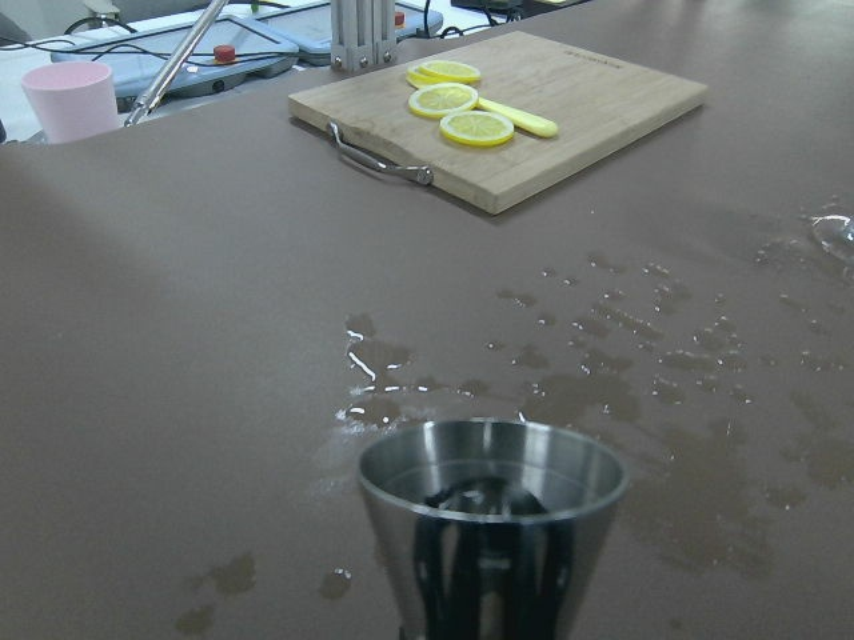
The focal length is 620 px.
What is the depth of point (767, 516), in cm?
25.2
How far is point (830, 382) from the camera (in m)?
0.314
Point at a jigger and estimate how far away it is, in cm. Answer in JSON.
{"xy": [497, 574], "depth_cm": 16.8}
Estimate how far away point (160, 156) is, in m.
0.477
